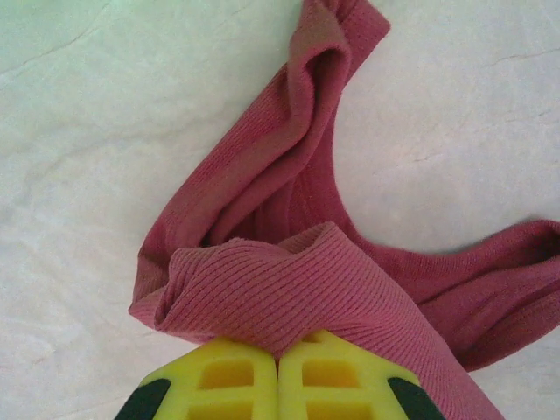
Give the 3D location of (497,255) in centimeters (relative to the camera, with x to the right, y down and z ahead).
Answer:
(13.8, 2.7, 21.1)

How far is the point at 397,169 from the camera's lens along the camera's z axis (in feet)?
0.622

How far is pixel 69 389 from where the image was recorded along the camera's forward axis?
0.229 m

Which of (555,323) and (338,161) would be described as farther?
(555,323)

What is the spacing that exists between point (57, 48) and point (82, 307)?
0.144m

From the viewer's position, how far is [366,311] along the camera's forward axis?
0.090 metres

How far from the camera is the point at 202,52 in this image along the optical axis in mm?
162

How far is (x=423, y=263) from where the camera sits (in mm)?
209

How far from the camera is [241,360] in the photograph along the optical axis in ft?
0.230

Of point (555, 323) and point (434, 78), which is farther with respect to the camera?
point (555, 323)

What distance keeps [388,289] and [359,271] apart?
13 millimetres

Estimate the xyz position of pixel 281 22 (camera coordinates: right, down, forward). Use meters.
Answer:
(0.003, -0.088, 0.160)

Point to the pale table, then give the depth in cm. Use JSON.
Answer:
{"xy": [87, 131], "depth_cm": 17.1}

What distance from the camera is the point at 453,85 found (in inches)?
6.91

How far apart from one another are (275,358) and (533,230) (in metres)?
0.207

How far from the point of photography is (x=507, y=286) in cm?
21.5

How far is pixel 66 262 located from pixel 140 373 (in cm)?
9.0
